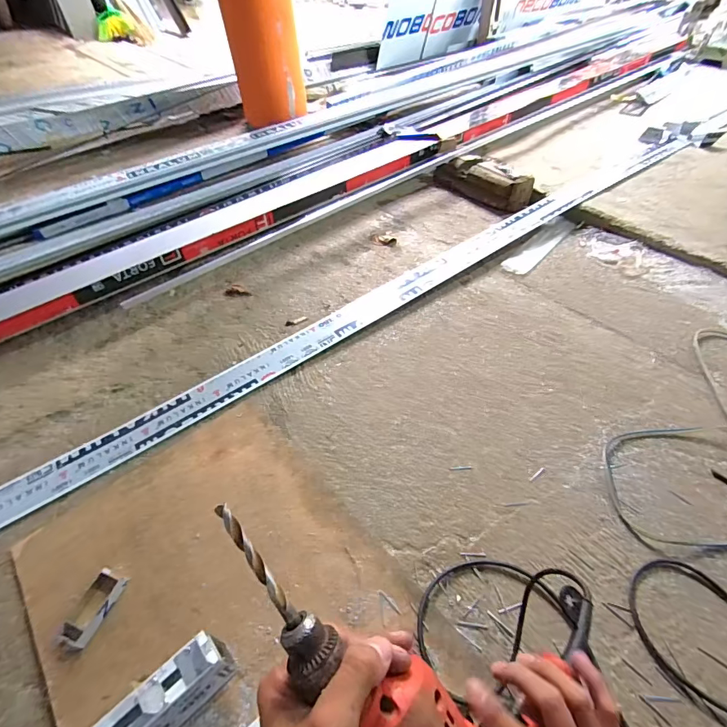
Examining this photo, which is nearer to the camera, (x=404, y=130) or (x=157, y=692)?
(x=157, y=692)

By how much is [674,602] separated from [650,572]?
1.48 inches

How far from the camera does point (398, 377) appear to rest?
0.779 meters

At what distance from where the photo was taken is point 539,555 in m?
0.558

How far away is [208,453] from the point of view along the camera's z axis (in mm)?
665

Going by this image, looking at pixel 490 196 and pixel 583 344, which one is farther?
pixel 490 196

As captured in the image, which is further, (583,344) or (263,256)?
(263,256)

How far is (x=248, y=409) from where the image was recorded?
2.411ft

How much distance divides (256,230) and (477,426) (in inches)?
29.08

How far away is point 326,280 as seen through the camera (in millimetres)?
990

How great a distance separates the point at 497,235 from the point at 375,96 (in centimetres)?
94.9

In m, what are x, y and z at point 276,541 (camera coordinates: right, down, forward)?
(-0.117, 0.240, 0.557)

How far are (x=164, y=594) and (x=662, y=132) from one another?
1735mm

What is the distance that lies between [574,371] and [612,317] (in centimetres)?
18.2

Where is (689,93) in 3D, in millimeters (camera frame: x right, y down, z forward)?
(1180, -978, 1493)

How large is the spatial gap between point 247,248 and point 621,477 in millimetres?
941

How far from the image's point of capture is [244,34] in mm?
1407

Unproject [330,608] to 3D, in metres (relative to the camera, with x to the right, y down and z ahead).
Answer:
(-0.040, 0.299, 0.503)

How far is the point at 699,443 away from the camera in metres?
0.657

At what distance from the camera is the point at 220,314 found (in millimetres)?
920

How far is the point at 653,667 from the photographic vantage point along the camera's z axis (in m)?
0.473

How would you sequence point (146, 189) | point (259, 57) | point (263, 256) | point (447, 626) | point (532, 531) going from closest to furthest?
point (447, 626) → point (532, 531) → point (263, 256) → point (146, 189) → point (259, 57)

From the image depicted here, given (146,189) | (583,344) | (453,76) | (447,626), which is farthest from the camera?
(453,76)
